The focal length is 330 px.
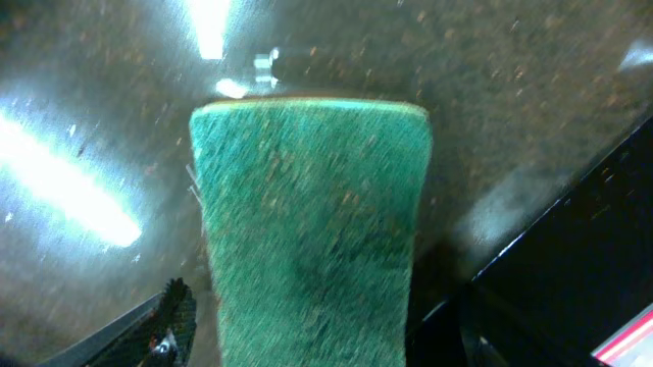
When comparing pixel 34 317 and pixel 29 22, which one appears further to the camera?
pixel 34 317

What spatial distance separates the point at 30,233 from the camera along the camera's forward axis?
0.10 meters

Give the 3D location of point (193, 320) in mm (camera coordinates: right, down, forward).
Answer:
(-39, 39, 95)

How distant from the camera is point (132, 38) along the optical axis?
9.3cm

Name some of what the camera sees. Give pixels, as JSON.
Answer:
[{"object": "green sponge", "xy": [311, 215]}]

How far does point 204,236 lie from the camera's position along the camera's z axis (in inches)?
4.35

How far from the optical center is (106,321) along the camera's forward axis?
11.5 cm

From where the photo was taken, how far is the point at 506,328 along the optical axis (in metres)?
0.07

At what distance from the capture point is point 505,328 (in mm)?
71

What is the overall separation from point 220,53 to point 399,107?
0.179ft

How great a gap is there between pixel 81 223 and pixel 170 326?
2.05 inches

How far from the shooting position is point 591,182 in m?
0.12

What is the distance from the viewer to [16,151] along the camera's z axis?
98 millimetres

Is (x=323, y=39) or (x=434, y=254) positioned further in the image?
(x=434, y=254)

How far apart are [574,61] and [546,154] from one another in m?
0.03

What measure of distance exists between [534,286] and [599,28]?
0.09m

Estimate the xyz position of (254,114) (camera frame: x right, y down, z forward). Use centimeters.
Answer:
(-1.9, -1.8, 8.7)
